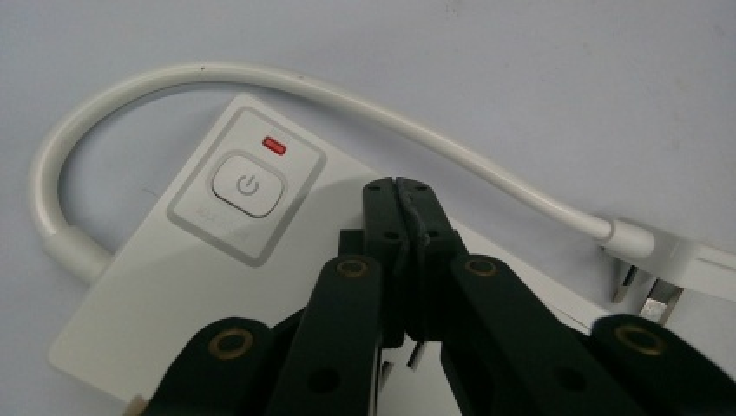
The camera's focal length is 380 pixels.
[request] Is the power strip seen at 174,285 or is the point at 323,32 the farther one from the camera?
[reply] The point at 323,32.
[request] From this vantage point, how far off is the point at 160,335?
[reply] 0.094 m.
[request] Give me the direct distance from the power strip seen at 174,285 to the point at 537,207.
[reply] 0.115 m.
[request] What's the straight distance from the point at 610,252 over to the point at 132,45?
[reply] 0.187 m.
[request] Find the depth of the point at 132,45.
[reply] 0.129 m.
